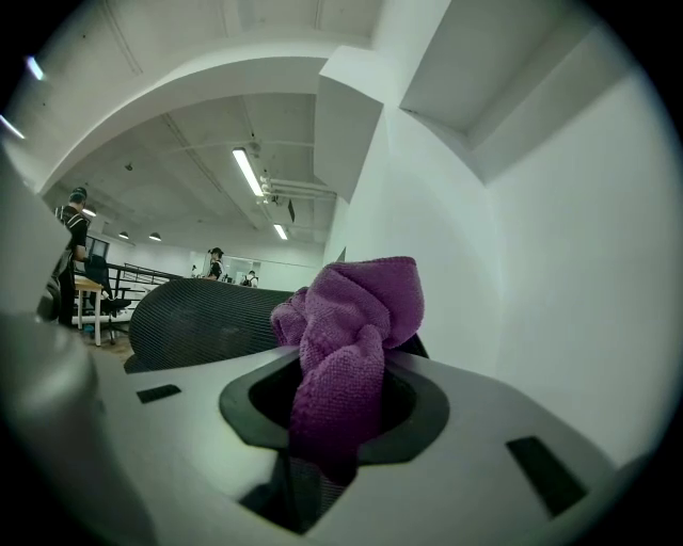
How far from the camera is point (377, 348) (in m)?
0.08

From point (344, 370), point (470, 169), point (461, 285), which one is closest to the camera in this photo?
point (344, 370)

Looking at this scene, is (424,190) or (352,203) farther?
(352,203)

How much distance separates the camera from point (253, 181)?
7.701ft

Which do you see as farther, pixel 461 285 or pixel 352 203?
pixel 352 203

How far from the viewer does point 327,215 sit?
3.77 meters

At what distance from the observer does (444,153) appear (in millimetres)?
220

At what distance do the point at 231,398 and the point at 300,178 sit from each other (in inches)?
128.22

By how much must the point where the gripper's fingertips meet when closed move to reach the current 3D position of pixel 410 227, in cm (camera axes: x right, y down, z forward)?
(9.4, -10.3, 7.8)

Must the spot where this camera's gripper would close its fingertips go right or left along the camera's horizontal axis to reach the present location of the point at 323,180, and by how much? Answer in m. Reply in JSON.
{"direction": "left", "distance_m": 0.057}

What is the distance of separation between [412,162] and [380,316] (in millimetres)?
235

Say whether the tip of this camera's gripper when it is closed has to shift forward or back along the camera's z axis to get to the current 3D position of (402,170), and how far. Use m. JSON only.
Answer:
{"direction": "forward", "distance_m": 0.094}

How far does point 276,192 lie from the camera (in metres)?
2.66

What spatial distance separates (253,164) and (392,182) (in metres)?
3.05

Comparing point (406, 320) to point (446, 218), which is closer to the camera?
point (406, 320)

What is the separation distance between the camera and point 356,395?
63mm

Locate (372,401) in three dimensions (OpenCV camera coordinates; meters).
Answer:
(0.016, 0.065, 0.064)

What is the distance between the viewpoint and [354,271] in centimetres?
10.3

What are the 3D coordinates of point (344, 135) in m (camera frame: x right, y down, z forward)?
(0.015, -0.373, 0.377)

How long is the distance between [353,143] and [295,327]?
1.571ft

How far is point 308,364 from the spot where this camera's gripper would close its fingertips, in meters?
0.03

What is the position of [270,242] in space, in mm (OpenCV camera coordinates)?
(-2027, -773, 4530)

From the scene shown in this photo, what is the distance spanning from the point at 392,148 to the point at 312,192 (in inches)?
106.22

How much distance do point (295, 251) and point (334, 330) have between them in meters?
4.74

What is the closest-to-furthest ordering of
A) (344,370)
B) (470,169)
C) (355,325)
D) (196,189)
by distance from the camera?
(344,370)
(355,325)
(470,169)
(196,189)

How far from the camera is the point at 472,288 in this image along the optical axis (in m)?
0.18

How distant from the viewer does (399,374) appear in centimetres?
6.5
